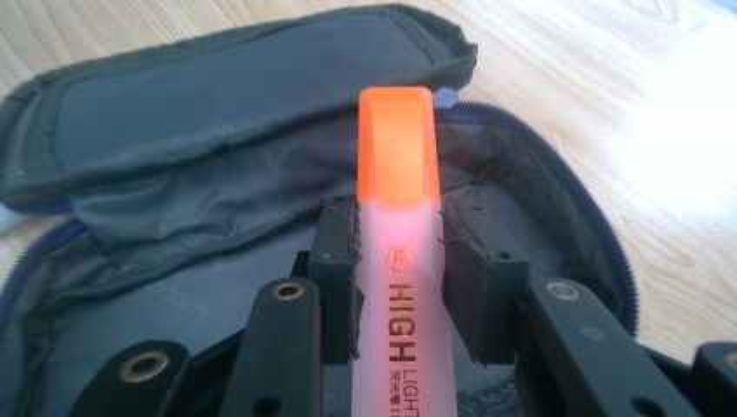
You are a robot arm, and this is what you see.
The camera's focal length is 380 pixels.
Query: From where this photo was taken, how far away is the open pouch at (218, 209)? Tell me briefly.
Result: Measured from the camera, the open pouch at (218, 209) is 16.2 cm away.
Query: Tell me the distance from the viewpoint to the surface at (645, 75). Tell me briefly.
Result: In camera coordinates, the surface at (645, 75) has a depth of 23.7 cm.
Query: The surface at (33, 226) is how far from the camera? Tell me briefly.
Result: The depth of the surface at (33, 226) is 16.6 cm.
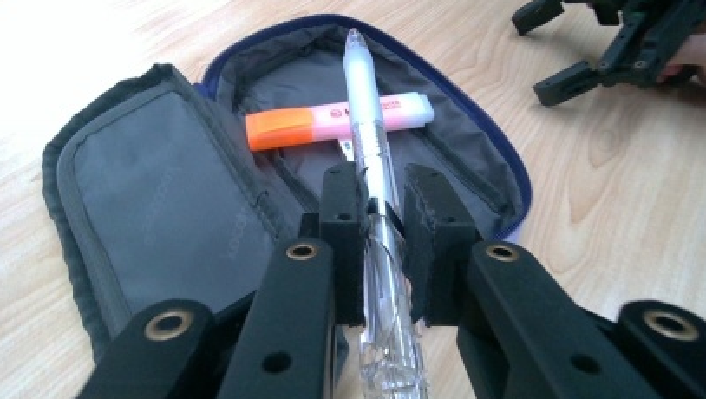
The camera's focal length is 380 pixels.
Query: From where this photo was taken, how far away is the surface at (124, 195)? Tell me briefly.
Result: Measured from the camera, the surface at (124, 195) is 20.6 cm away.
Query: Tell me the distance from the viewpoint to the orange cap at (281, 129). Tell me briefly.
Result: In camera coordinates, the orange cap at (281, 129) has a depth of 23.3 cm.
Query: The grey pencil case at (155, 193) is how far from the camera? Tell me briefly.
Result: The depth of the grey pencil case at (155, 193) is 20.5 cm.
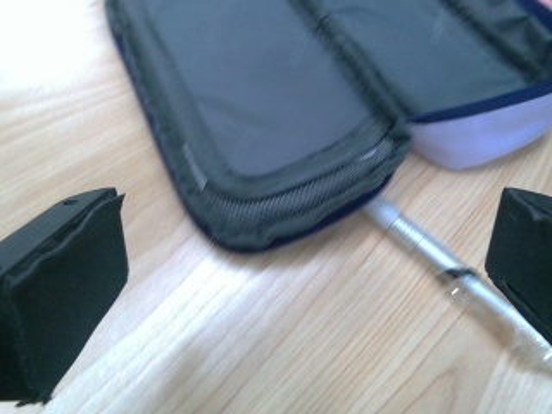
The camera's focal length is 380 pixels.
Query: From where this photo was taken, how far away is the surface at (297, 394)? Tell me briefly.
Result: Measured from the camera, the surface at (297, 394) is 14.0 cm away.
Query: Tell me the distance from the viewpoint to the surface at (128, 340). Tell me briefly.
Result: In camera coordinates, the surface at (128, 340) has a depth of 14.3 cm.
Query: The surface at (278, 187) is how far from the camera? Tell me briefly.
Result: The depth of the surface at (278, 187) is 16.1 cm.
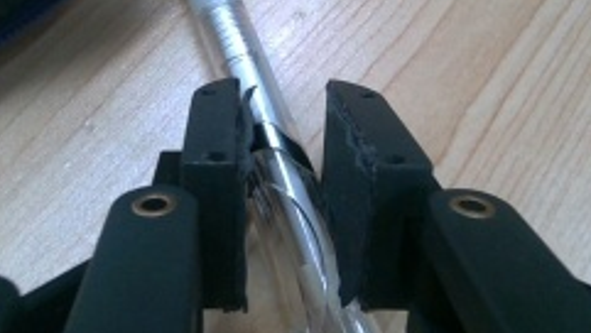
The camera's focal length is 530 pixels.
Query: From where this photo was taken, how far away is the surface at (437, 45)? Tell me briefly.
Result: Measured from the camera, the surface at (437, 45) is 13.0 cm away.
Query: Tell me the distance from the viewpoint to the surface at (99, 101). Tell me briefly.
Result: In camera coordinates, the surface at (99, 101) has a depth of 11.3 cm.
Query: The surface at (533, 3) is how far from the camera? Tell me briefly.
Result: The depth of the surface at (533, 3) is 13.8 cm.
